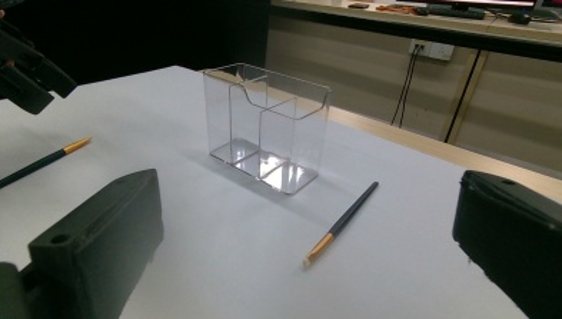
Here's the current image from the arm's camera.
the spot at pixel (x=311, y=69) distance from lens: 1.7 m.
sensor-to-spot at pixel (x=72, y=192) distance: 0.3 m.
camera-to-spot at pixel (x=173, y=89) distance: 0.6 m.
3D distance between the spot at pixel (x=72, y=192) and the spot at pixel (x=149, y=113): 0.2 m.
